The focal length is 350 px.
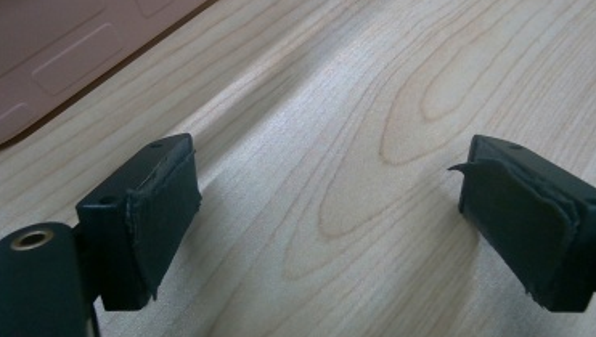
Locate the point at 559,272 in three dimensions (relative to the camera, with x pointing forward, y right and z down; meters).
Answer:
(0.062, 0.048, 0.019)

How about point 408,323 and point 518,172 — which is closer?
point 518,172

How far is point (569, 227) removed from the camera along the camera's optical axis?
0.06m

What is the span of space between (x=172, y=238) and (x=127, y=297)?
0.01m

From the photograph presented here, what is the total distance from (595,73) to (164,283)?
16.1 centimetres

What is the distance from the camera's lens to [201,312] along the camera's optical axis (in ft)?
0.31

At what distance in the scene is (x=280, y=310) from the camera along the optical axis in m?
0.09

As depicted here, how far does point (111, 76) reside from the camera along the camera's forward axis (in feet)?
0.41

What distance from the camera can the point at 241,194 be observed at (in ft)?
0.35

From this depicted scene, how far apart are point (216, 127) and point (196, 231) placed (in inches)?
1.36

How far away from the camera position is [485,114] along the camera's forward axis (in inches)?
4.59

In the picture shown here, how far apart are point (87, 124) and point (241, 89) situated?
0.171 feet

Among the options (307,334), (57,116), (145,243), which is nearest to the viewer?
(145,243)

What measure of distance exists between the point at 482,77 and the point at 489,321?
8.1 centimetres

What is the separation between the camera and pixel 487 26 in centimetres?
13.2

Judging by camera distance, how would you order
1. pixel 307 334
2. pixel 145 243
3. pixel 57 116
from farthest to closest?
pixel 57 116 → pixel 307 334 → pixel 145 243

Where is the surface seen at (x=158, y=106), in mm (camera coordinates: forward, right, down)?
(118, -47, -21)

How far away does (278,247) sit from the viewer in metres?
0.10

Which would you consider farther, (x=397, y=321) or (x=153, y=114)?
(x=153, y=114)

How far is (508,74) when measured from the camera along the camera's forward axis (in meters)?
0.12

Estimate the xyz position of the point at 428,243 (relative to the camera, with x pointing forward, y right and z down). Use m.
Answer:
(0.100, 0.037, 0.021)

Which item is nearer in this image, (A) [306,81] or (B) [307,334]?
(B) [307,334]

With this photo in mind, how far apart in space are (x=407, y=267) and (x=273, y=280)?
37mm
